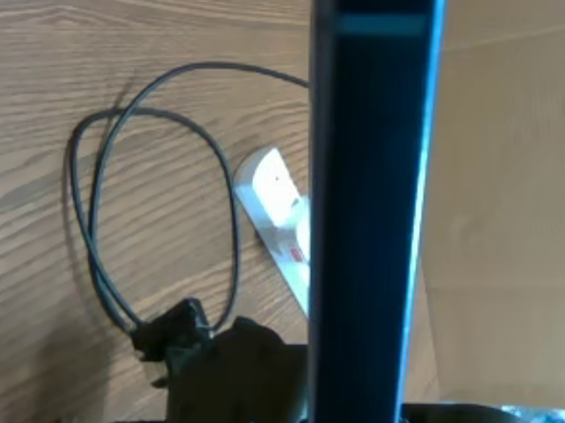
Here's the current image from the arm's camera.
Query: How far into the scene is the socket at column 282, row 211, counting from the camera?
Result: 59.9 cm
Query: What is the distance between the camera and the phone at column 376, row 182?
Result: 5.3 cm
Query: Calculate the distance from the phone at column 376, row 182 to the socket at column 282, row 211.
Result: 54.6 cm
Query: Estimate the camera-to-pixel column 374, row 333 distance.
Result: 5.9 cm
